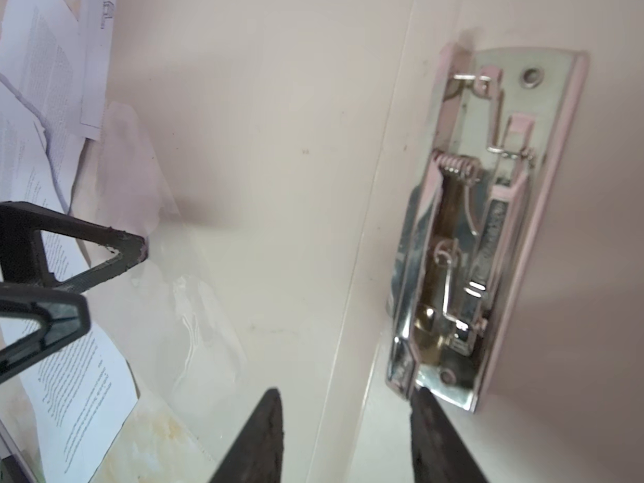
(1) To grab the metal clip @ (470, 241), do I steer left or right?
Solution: right
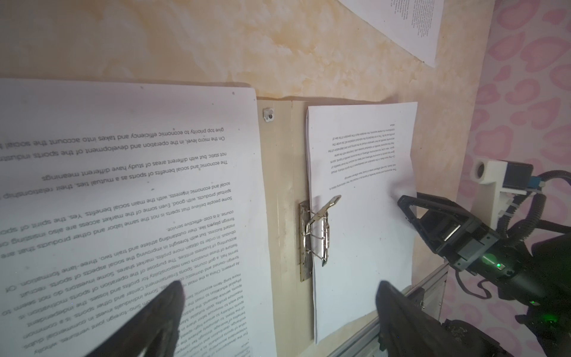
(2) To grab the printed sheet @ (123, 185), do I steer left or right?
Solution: left
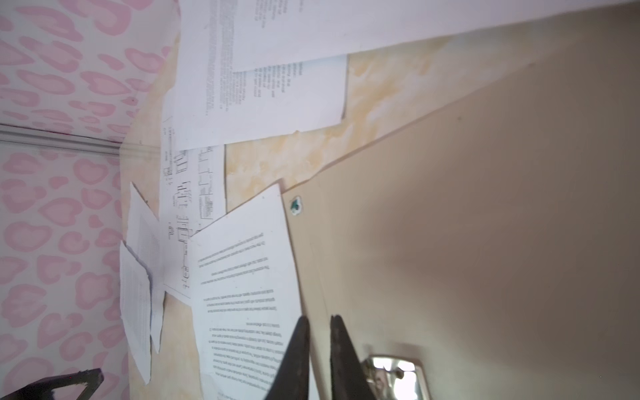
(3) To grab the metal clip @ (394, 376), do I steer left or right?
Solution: right
